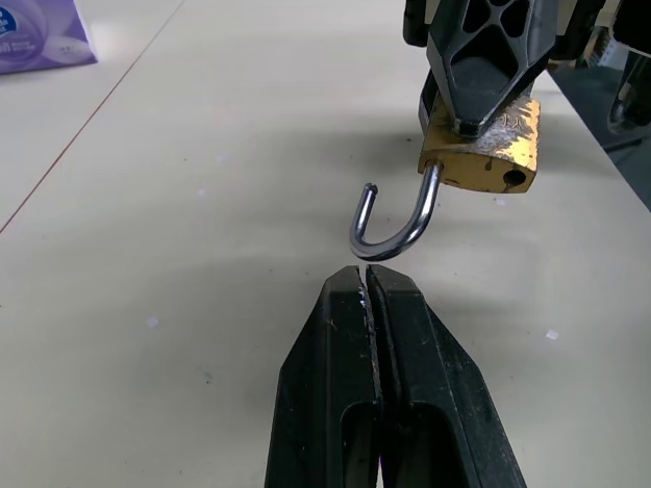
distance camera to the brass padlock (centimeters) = 9.1
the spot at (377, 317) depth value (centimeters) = 7.4
